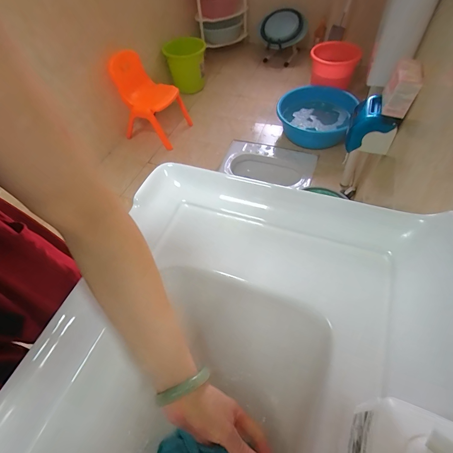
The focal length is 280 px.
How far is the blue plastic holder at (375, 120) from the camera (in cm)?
92.2
